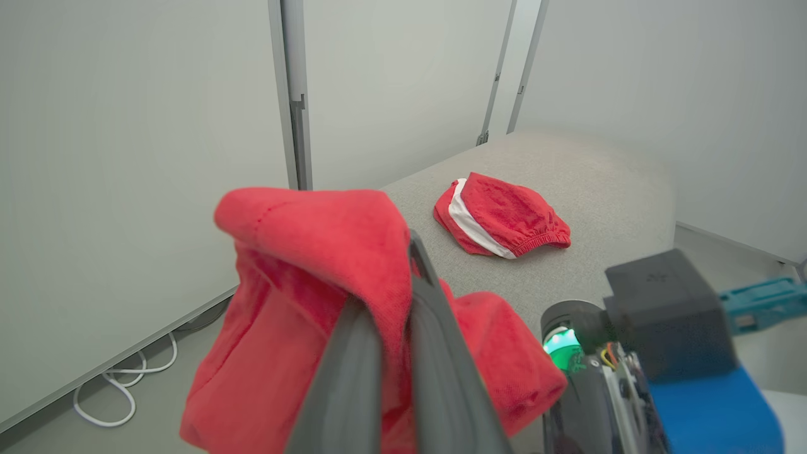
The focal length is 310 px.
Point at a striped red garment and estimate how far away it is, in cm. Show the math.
Position in the image: (504, 214)
Endpoints: (436, 202), (570, 241)
Apparent span = sqrt((570 - 436)**2 + (241 - 202)**2) = 140 px
True span ~ 22.8 cm
Depth = focal length * true span / apparent span = 310 * 22.8 / 140 = 50.5 cm
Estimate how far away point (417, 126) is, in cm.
112.1
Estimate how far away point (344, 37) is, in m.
0.720
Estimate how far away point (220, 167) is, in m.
0.614
